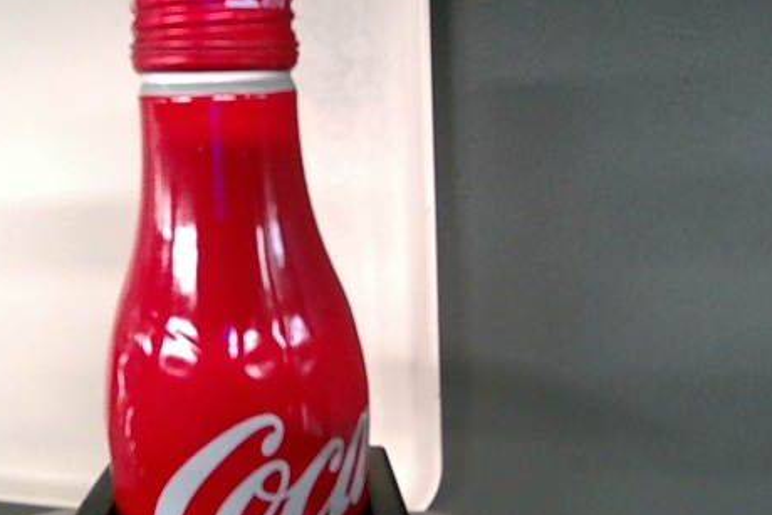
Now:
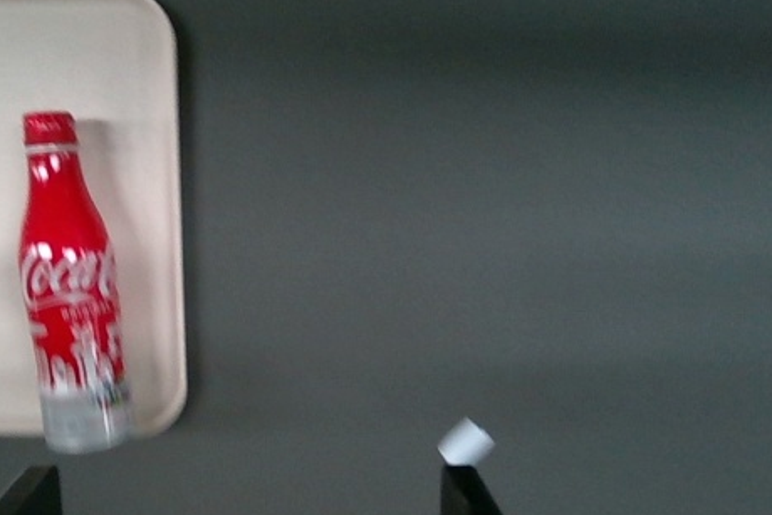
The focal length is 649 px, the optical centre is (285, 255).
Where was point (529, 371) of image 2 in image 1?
out of view
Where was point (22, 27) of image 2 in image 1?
out of view
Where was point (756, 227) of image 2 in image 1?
out of view
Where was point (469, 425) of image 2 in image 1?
out of view
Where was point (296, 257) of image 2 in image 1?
[629, 270]
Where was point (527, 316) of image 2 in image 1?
out of view
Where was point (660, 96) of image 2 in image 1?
out of view
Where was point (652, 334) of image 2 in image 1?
out of view
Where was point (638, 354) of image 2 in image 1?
out of view
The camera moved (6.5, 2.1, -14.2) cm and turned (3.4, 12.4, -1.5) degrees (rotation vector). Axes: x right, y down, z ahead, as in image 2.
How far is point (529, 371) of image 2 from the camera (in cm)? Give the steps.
Match in image 1: out of view, so can't triangulate
Estimated depth ≈ 40.1 cm
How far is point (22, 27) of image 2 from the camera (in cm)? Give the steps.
Match in image 1: out of view, so can't triangulate
Estimated depth ≈ 37.6 cm
